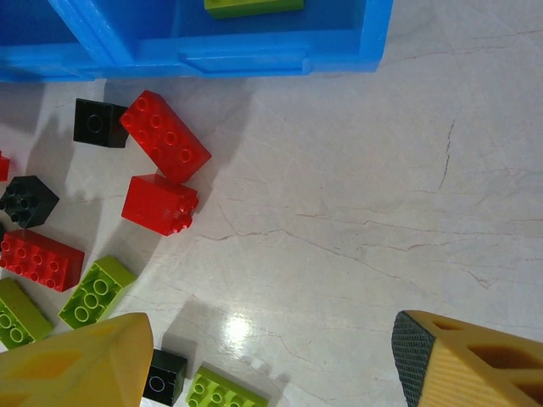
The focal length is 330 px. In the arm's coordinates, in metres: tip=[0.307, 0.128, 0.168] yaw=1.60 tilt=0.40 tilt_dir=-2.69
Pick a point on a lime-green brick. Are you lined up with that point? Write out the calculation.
Lime-green brick: at (97, 296)
Where the gripper would land: (308, 231)
Offset right in the image ≈ -0.169 m
Offset up in the image ≈ -0.053 m
Image right, in the arm's axes = (cos(yaw), sin(yaw)) = (cos(1.60), sin(1.60)) = (-0.029, 1.000)
Image up, in the arm's axes = (-sin(yaw), cos(yaw)) = (-1.000, -0.029)
Move = offset right · image right + offset up · image up = -0.169 · (-0.029, 1.000) + (-0.053) · (-1.000, -0.029) = (0.058, -0.167) m
Target = tip + move = (0.307, 0.128) + (0.058, -0.167) = (0.365, -0.039) m
Distance to move = √(0.058² + (-0.167)²) = 0.177 m
Lined up (within 0.02 m)? 0.177 ≥ 0.02, so no
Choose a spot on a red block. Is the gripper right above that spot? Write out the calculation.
Red block: at (174, 148)
Where the gripper would land: (308, 231)
Offset right in the image ≈ -0.093 m
Offset up in the image ≈ 0.062 m
Image right, in the arm's axes = (cos(yaw), sin(yaw)) = (cos(1.60), sin(1.60)) = (-0.029, 1.000)
Image up, in the arm's axes = (-sin(yaw), cos(yaw)) = (-1.000, -0.029)
Move = offset right · image right + offset up · image up = -0.093 · (-0.029, 1.000) + 0.062 · (-1.000, -0.029) = (-0.059, -0.095) m
Target = tip + move = (0.307, 0.128) + (-0.059, -0.095) = (0.248, 0.033) m
Distance to move = √((-0.059)² + (-0.095)²) = 0.112 m
Lined up (within 0.02 m)? 0.112 ≥ 0.02, so no
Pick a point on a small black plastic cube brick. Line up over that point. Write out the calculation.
Small black plastic cube brick: at (97, 126)
Where the gripper would land: (308, 231)
Offset right in the image ≈ -0.154 m
Offset up in the image ≈ 0.080 m
Image right, in the arm's axes = (cos(yaw), sin(yaw)) = (cos(1.60), sin(1.60)) = (-0.029, 1.000)
Image up, in the arm's axes = (-sin(yaw), cos(yaw)) = (-1.000, -0.029)
Move = offset right · image right + offset up · image up = -0.154 · (-0.029, 1.000) + 0.080 · (-1.000, -0.029) = (-0.076, -0.156) m
Target = tip + move = (0.307, 0.128) + (-0.076, -0.156) = (0.231, -0.028) m
Distance to move = √((-0.076)² + (-0.156)²) = 0.174 m
Already lined up (within 0.02 m)? 0.174 ≥ 0.02, so no
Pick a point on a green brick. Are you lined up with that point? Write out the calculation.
Green brick: at (23, 326)
Where the gripper would land: (308, 231)
Offset right in the image ≈ -0.243 m
Offset up in the image ≈ -0.084 m
Image right, in the arm's axes = (cos(yaw), sin(yaw)) = (cos(1.60), sin(1.60)) = (-0.029, 1.000)
Image up, in the arm's axes = (-sin(yaw), cos(yaw)) = (-1.000, -0.029)
Move = offset right · image right + offset up · image up = -0.243 · (-0.029, 1.000) + (-0.084) · (-1.000, -0.029) = (0.091, -0.241) m
Target = tip + move = (0.307, 0.128) + (0.091, -0.241) = (0.398, -0.113) m
Distance to move = √(0.091² + (-0.241)²) = 0.258 m
Lined up (within 0.02 m)? 0.258 ≥ 0.02, so no
